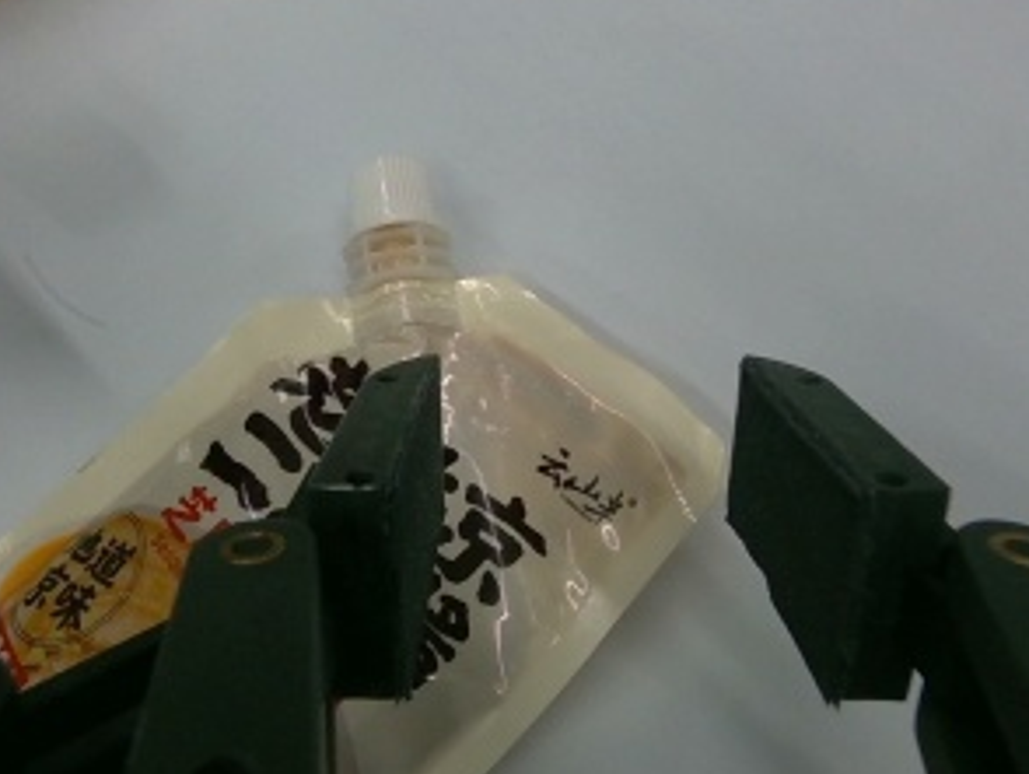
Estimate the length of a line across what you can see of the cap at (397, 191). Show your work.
True size ≈ 1.8 cm
Endpoints: (354, 197), (430, 187)
Size in the image = √((430 − 354)² + (197 − 187)²) = 77 px
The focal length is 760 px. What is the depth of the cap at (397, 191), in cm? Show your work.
Distance = focal length × true size / size in the image = 760 × 1.8 / 77 = 17.8 cm
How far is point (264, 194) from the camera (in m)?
0.181
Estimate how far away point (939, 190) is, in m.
0.167
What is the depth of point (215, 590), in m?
0.064
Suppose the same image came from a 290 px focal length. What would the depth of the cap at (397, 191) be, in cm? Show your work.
Distance = focal length × true size / size in the image = 290 × 1.8 / 77 = 6.8 cm
